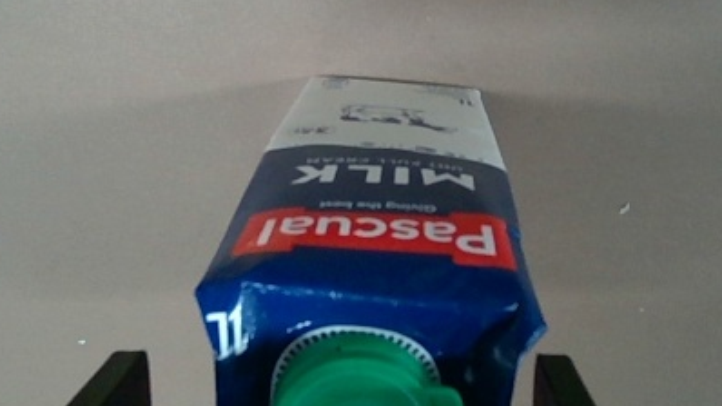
[INFO] carton (x, y): (x=372, y=218)
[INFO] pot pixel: can't see any pot
